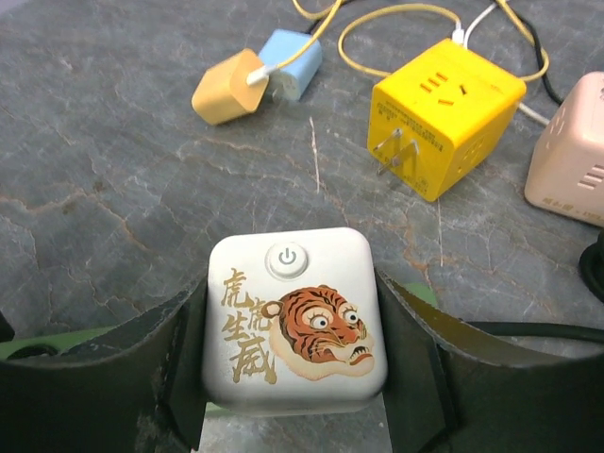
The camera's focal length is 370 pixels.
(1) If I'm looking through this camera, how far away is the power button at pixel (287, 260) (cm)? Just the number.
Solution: 11.9
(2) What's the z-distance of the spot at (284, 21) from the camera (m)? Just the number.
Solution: 0.314
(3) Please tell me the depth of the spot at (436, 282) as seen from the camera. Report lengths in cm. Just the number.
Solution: 19.9
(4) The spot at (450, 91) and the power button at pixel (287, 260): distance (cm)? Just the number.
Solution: 13.8
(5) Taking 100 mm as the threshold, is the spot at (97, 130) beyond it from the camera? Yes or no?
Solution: Yes
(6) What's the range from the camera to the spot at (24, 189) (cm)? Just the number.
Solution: 25.7
